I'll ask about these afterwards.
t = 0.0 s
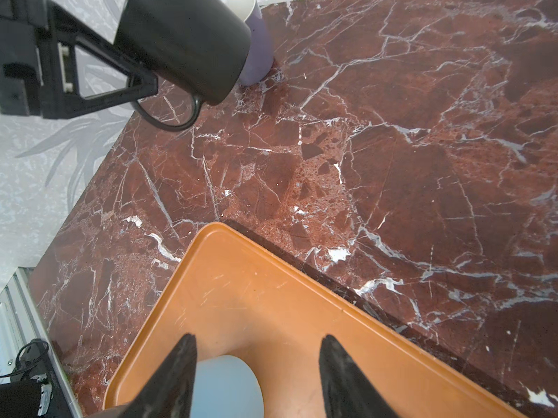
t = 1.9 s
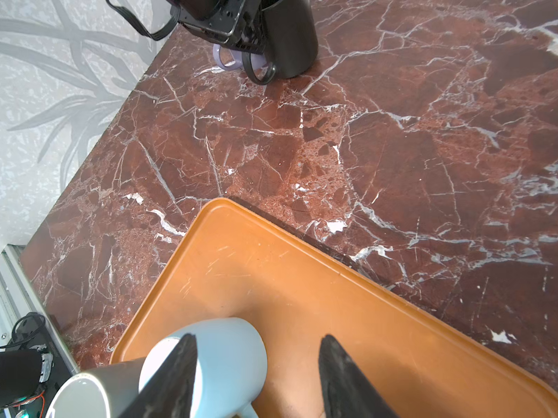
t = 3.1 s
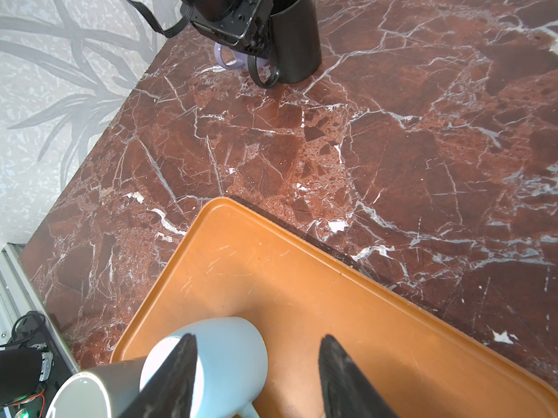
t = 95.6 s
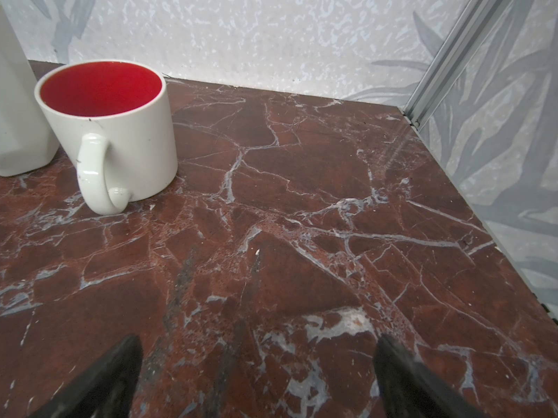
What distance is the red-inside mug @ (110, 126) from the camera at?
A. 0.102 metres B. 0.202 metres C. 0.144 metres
C
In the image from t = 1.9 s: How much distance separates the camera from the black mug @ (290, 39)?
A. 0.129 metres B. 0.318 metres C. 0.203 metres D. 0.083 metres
B
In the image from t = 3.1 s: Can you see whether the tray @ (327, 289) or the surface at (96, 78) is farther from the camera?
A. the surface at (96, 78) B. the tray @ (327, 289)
A
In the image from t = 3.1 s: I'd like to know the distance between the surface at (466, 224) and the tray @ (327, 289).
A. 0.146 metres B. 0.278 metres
A
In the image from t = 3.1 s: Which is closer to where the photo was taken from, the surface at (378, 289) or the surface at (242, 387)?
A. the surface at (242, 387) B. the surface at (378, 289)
A
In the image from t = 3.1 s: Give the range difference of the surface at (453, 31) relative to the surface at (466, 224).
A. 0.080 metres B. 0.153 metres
A
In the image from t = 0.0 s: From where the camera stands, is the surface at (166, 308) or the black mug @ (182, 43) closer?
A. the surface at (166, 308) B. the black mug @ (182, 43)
B
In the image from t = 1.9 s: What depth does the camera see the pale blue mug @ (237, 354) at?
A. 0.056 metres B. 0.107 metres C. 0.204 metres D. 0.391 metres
C
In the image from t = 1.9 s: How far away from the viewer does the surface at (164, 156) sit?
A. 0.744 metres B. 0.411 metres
B
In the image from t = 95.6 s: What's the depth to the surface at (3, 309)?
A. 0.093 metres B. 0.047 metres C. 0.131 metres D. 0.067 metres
C
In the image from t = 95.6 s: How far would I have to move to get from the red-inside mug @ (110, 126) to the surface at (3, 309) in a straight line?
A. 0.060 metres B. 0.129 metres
B
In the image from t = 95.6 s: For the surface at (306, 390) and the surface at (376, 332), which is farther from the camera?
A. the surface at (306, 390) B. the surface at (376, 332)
B
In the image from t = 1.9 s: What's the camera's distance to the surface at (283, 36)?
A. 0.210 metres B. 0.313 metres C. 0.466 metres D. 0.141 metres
B
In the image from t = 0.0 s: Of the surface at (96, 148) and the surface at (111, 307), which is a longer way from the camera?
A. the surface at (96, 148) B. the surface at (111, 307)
A
